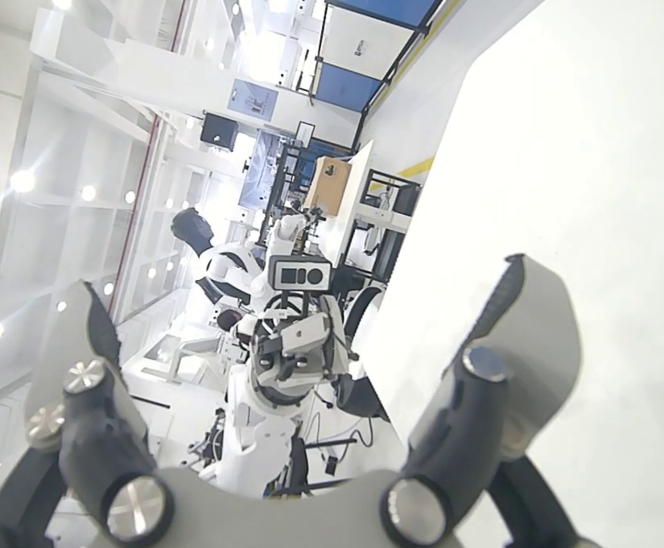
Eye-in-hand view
How far is the spot at pixel [150, 96] from the spot at pixel [372, 60]?
A. 397 cm B. 249 cm C. 156 cm
-> B
Depth ordering question: the spot at pixel [372, 60] in front of the spot at pixel [138, 231] relative to the camera?
A. No B. Yes
-> B
the camera and the spot at pixel [293, 297] less than 17 cm apart?
A. No B. Yes
-> A
For this image, is the spot at pixel [471, 173] less than 100 cm away from the camera?
A. Yes B. No
-> A
Compute the depth difference, the spot at pixel [150, 96] minus the spot at pixel [119, 462].
A. 359 cm B. 232 cm
-> A
Let me know the depth of the spot at pixel [17, 383].
A. 380 cm B. 215 cm
-> A
